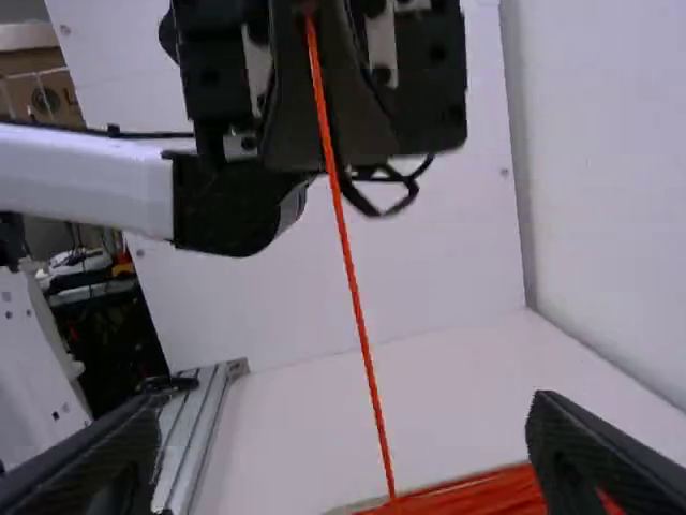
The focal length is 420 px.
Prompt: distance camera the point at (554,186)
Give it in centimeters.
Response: about 77.5 centimeters

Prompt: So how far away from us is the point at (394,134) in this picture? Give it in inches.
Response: about 5.8 inches

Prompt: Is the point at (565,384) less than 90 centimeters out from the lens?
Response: yes

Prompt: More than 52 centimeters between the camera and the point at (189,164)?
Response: no

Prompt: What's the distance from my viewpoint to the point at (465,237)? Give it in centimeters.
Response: about 86.9 centimeters

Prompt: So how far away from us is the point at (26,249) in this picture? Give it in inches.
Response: about 13.7 inches

